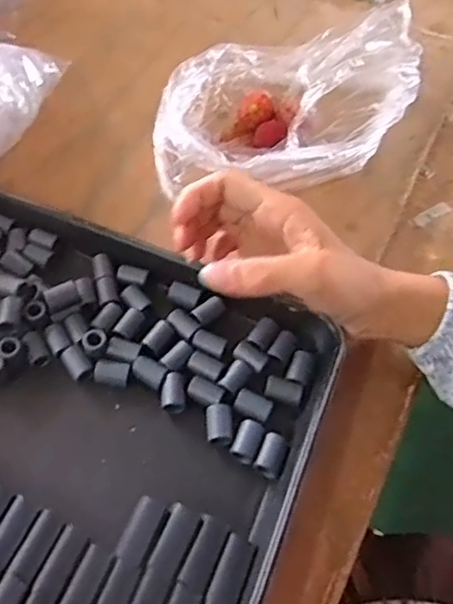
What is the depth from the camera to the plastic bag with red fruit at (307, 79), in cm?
49.2
